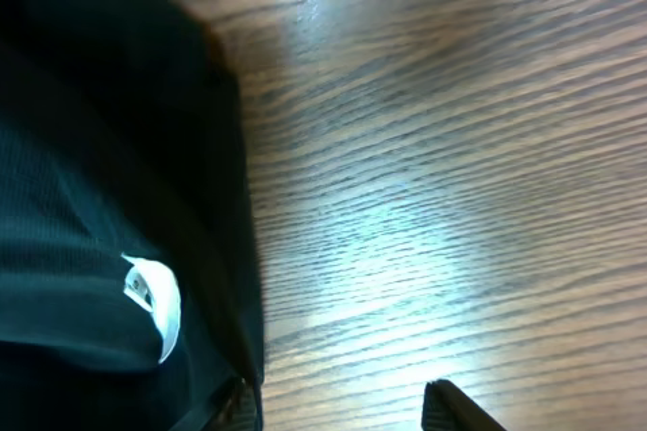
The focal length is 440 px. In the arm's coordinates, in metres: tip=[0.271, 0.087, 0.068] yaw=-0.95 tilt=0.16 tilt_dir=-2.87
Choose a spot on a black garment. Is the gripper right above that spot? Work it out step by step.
Black garment: pixel (77, 147)
Spot straight below the gripper: (349, 223)
Error right in the picture ~ -0.083 m
Error up in the picture ~ 0.032 m
Picture right, in the arm's axes = (cos(yaw), sin(yaw)) = (cos(-0.95), sin(-0.95)) = (0.582, -0.813)
Picture up, in the arm's axes = (-sin(yaw), cos(yaw)) = (0.813, 0.582)
Move = error right * picture right + error up * picture up = -0.083 * (0.582, -0.813) + 0.032 * (0.813, 0.582) = (-0.022, 0.086) m
Target = tip + move = (0.271, 0.087) + (-0.022, 0.086) = (0.249, 0.173) m
Length of the move = sqrt((-0.022)**2 + 0.086**2) = 0.089 m
Lined up (within 0.02 m)? 0.089 >= 0.02, so no
